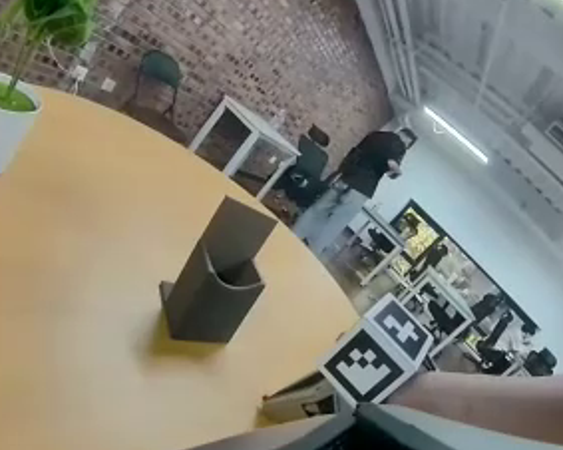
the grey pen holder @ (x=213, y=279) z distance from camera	0.300m.
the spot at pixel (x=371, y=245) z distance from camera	4.153m.
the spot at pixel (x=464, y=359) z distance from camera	3.640m.
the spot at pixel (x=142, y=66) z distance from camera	1.756m.
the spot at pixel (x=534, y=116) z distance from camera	2.274m.
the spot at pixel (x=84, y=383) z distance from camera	0.221m.
